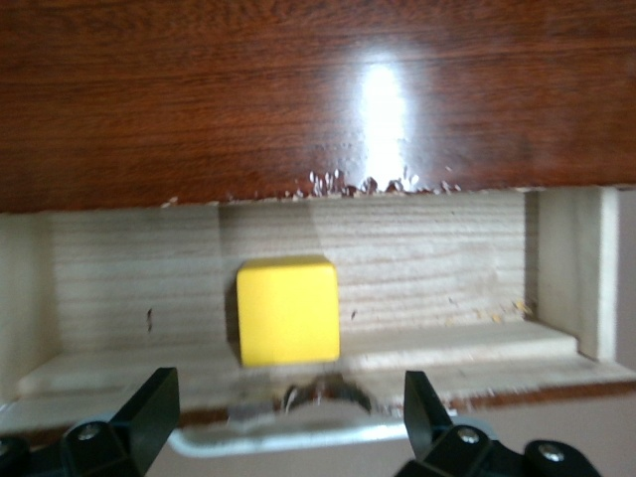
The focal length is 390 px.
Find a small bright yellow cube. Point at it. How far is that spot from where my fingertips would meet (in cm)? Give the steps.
Where the fingertips would meet: pixel (295, 380), depth ≈ 16.4 cm
Small bright yellow cube: pixel (288, 293), depth ≈ 18.9 cm
Forward = object depth − fingertip depth = 18.9 − 16.4 = 2.5 cm
Right of the fingertips ≈ -0.5 cm
Down from the fingertips ≈ -3.3 cm
Total distance = √(forward² + right² + down²) = √(2.5² + (-0.5)² + (-3.3)²) = 4.2 cm
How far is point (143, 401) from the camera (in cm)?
12.3
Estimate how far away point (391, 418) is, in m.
0.191
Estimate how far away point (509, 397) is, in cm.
18.7
